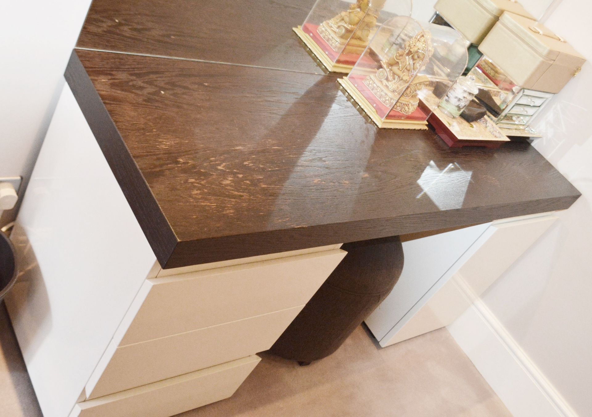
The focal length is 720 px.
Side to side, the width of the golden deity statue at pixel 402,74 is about 0.1 m.
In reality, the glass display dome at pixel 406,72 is 0.2 m wide.
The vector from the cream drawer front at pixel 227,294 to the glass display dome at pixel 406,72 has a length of 0.6 m.
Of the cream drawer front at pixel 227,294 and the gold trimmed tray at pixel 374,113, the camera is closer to the cream drawer front.
